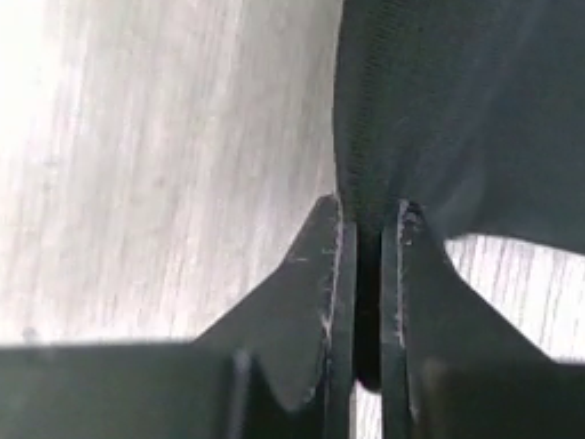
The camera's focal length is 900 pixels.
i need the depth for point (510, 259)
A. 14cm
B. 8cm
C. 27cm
C

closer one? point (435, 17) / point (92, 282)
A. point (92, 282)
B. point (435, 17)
B

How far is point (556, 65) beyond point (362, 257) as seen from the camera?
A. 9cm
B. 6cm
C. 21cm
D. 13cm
D

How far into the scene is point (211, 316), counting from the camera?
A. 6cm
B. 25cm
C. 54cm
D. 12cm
B

